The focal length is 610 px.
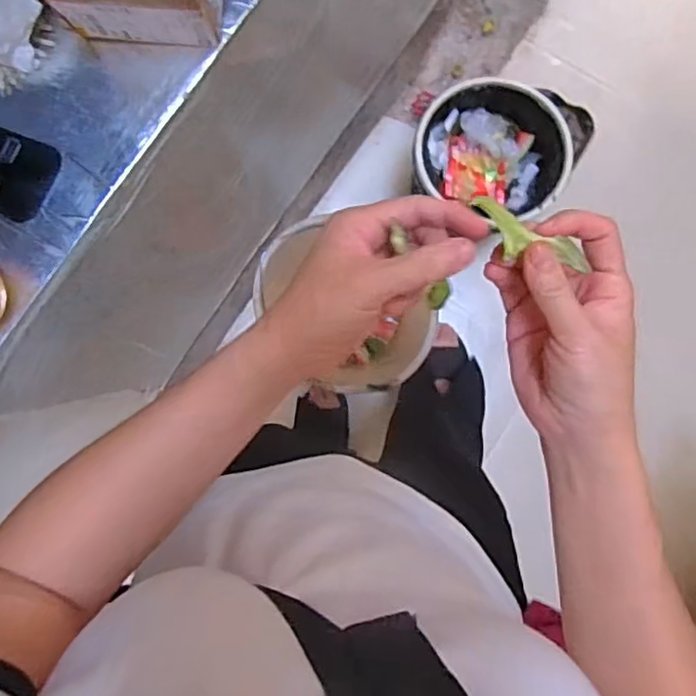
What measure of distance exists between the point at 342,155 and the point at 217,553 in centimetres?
98.7

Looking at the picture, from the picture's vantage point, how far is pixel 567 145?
1021 millimetres

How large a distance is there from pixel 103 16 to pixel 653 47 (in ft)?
4.50

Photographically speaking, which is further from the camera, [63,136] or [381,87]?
[381,87]

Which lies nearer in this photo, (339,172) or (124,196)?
(124,196)

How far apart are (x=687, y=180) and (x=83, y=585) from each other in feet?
4.95

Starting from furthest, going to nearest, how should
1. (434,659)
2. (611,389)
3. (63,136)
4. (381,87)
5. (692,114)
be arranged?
(692,114) > (381,87) > (63,136) > (611,389) > (434,659)

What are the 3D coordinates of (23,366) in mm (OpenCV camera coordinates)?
(-317, 14, 592)

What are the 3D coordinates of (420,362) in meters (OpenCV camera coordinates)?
(0.123, 0.015, 1.086)

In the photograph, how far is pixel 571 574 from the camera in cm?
36.5

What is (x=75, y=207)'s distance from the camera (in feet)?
1.74

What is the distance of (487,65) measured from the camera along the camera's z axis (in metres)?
1.28

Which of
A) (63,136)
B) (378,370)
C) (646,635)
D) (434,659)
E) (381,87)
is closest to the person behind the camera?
(434,659)

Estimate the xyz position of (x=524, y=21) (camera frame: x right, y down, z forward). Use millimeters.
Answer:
(389, -725, 1275)

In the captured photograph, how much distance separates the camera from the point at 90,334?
70.6 centimetres

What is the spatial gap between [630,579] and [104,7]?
0.54m

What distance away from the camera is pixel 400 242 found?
309 millimetres

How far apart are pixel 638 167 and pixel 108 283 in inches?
50.13

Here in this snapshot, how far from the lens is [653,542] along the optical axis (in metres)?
0.35

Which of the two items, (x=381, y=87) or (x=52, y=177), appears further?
(x=381, y=87)

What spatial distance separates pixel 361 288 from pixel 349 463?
25.2 centimetres

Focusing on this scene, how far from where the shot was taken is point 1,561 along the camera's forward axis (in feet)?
1.07

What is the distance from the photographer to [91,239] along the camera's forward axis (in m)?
0.55
